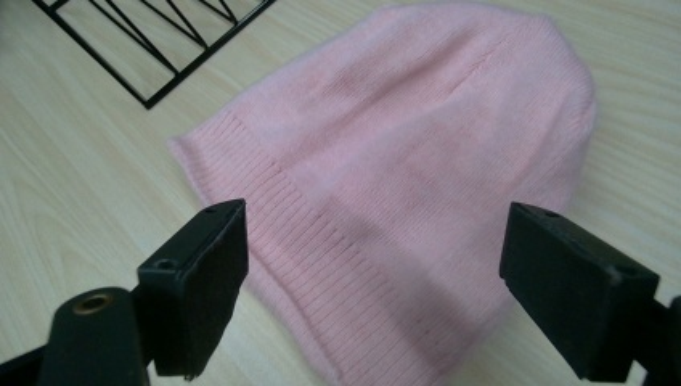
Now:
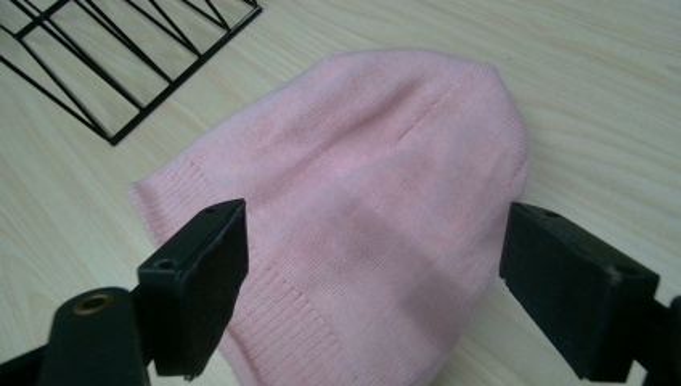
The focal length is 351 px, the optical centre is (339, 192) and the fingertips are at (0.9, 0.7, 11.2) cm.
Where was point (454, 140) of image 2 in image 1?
[512, 87]
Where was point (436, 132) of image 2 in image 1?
[490, 82]
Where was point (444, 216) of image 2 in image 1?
[505, 159]
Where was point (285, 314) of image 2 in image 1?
[335, 264]
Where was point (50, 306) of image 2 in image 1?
[83, 265]
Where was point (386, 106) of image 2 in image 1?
[438, 57]
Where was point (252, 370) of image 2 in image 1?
[304, 318]
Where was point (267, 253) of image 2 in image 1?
[317, 200]
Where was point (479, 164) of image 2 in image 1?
[541, 107]
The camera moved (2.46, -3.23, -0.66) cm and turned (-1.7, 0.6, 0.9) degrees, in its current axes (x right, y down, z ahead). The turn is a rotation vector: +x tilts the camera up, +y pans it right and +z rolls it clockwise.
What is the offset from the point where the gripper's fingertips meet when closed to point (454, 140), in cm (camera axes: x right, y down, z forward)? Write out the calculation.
Same point in image 1: (512, 87)
Lens distortion: small
With the camera's turn undone = (512, 87) rotated by (1.7, -0.6, -0.9) degrees = (507, 73)
Parallax in y = 73 - 140 = -67 px
Pixels from centre = 73 - 192 = -119 px
Depth = (focal length · move down - pixels from centre · move ahead) / parallax = (351 · (-3.23) - (-119) · (-0.66)) / (-67) = (-1133.73 - 78.54) / (-67) = -1212.27 / (-67) = 18.1 cm
Right of the camera = (x - centre x) · depth / focal length = (454 - 339) · 18.1 / 351 = 5.9 cm
Down from the camera = (y - centre y) · depth / focal length = (140 - 192) · 18.1 / 351 = -2.7 cm
Offset = (right, down, depth) - fingertips = (5.9, -2.7, 18.1) - (0.9, 0.7, 11.2) = (5.0, -3.4, 6.9) cm
Would closing now pinch that exact spot? no
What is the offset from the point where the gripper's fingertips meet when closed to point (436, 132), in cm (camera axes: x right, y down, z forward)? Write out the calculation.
Same point in image 1: (490, 82)
Lens distortion: small
With the camera's turn undone = (490, 82) rotated by (1.7, -0.6, -0.9) degrees = (485, 69)
Parallax in y = 69 - 132 = -63 px
Pixels from centre = 69 - 192 = -123 px
Depth = (focal length · move down - pixels from centre · move ahead) / parallax = (351 · (-3.23) - (-123) · (-0.66)) / (-63) = (-1133.73 - 81.18) / (-63) = -1214.91 / (-63) = 19.3 cm
Right of the camera = (x - centre x) · depth / focal length = (436 - 339) · 19.3 / 351 = 5.3 cm
Down from the camera = (y - centre y) · depth / focal length = (132 - 192) · 19.3 / 351 = -3.3 cm
Offset = (right, down, depth) - fingertips = (5.3, -3.3, 19.3) - (0.9, 0.7, 11.2) = (4.4, -4.0, 8.1) cm
Would closing now pinch that exact spot? no
